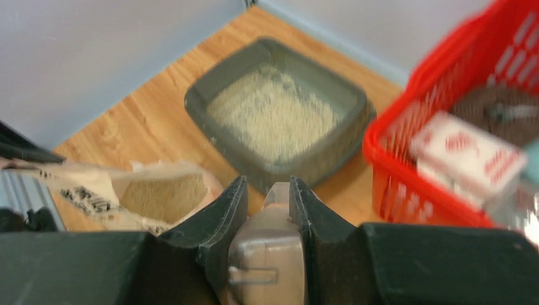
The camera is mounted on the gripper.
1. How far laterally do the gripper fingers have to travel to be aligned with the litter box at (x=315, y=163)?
right 7.9 centimeters
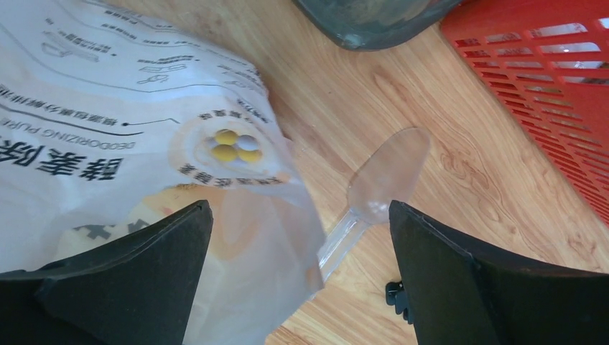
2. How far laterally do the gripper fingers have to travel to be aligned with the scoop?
right 10.0 centimeters
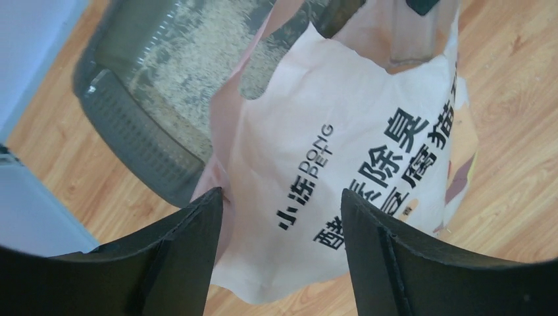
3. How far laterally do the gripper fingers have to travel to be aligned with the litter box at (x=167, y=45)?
left 16.7 centimeters
